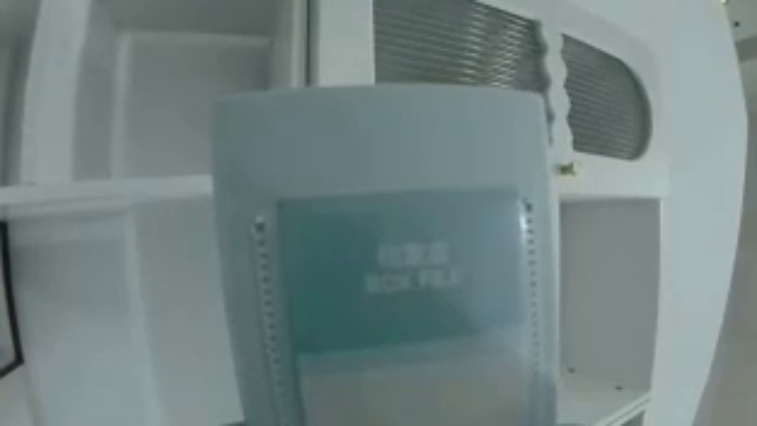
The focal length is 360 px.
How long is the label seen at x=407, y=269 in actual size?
Around 5.2 cm.

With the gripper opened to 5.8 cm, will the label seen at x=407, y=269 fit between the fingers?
Yes.

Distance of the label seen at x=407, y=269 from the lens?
Around 7.8 cm.

